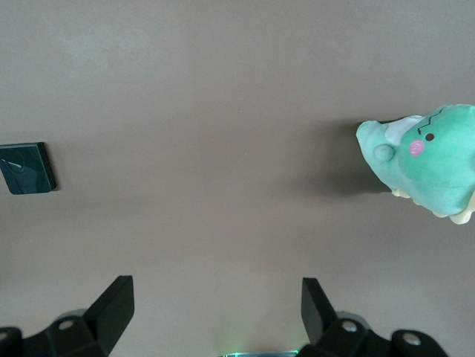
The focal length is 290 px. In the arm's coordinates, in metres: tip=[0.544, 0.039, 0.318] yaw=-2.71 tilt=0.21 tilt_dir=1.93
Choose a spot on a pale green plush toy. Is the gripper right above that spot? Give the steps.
Pale green plush toy: pixel (421, 156)
Spot straight below the gripper: (233, 152)
Gap right in the image ≈ 0.211 m
Gap up in the image ≈ 0.030 m
Image right, in the arm's axes = (cos(yaw), sin(yaw)) = (cos(-2.71), sin(-2.71)) = (-0.908, -0.418)
Image up, in the arm's axes = (-sin(yaw), cos(yaw)) = (0.418, -0.908)
Move = gap right · image right + gap up · image up = 0.211 · (-0.908, -0.418) + 0.030 · (0.418, -0.908) = (-0.179, -0.115) m
New position = tip + move = (0.544, 0.039) + (-0.179, -0.115) = (0.365, -0.076) m
Length of the move = √((-0.179)² + (-0.115)²) = 0.213 m
Lined up (within 0.02 m)? 0.213 ≥ 0.02, so no
